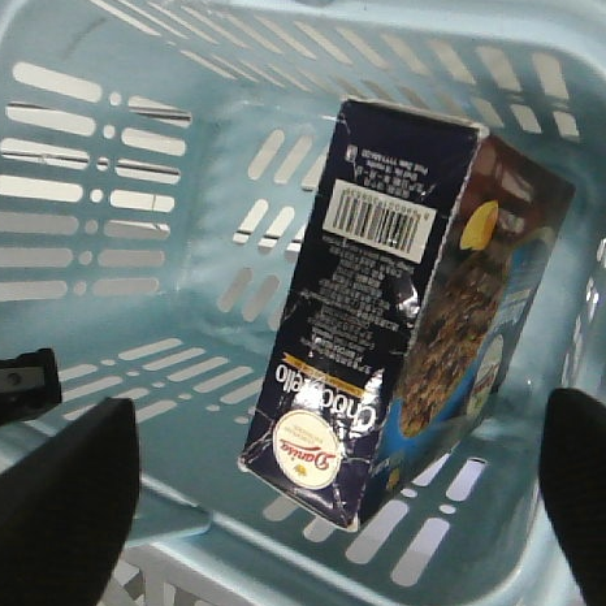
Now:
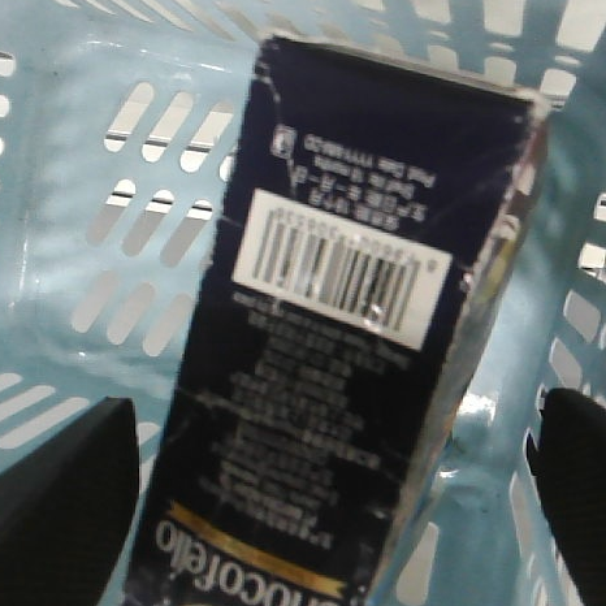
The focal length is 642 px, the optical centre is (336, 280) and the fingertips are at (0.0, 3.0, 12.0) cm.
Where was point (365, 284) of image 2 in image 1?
[391, 228]
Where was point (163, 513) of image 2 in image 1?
[280, 360]
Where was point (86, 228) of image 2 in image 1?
[232, 235]
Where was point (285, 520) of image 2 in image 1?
[345, 358]
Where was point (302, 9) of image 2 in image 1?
[383, 77]
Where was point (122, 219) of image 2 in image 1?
[258, 228]
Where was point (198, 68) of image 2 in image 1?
[316, 118]
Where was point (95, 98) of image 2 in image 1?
[243, 141]
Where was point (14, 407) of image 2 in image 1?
[178, 359]
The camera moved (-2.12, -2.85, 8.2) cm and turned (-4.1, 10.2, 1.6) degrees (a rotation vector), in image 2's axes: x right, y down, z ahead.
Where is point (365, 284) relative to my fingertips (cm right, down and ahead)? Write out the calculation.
Same point in image 1: (391, 228)
Lens distortion: small
Corrected for the turn = (391, 228) rotated by (4.1, -10.2, -1.6) degrees = (274, 181)
Shift in y = 181 - 284 = -103 px
Pixels from centre = 181 - 280 = -99 px
Depth = (focal length * move down - pixels from centre * move ahead) / shift = (642 * (-2.85) - (-99) * 8.2) / (-103) = (-1829.7 - (-811.8)) / (-103) = -1017.9 / (-103) = 9.9 cm
Right of the camera = (x - centre x) * depth / focal length = (365 - 336) * 9.9 / 642 = 0.4 cm
Down from the camera = (y - centre y) * depth / focal length = (284 - 280) * 9.9 / 642 = 0.1 cm
From the fingertips = (right, down, depth) - fingertips = (0.4, 0.1, 9.9) - (0.0, 3.0, 12.0) = (0.4, -2.9, -2.1) cm
Would closing now pinch that exact spot? no
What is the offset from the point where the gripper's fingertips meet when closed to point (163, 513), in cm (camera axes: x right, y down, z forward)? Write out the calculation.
Same point in image 1: (280, 360)
Lens distortion: small
Corrected for the turn = (280, 360) rotated by (4.1, -10.2, -1.6) degrees = (164, 319)
Shift in y = 319 - 513 = -194 px
Pixels from centre = 319 - 280 = 39 px
Depth = (focal length * move down - pixels from centre * move ahead) / shift = (642 * (-2.85) - 39 * 8.2) / (-194) = (-1829.7 - 319.8) / (-194) = -2149.5 / (-194) = 11.1 cm
Right of the camera = (x - centre x) * depth / focal length = (163 - 336) * 11.1 / 642 = -3.0 cm
Down from the camera = (y - centre y) * depth / focal length = (513 - 280) * 11.1 / 642 = 4.0 cm
From the fingertips = (right, down, depth) - fingertips = (-3.0, 4.0, 11.1) - (0.0, 3.0, 12.0) = (-3.0, 1.0, -0.9) cm
Would closing now pinch that exact spot? maybe
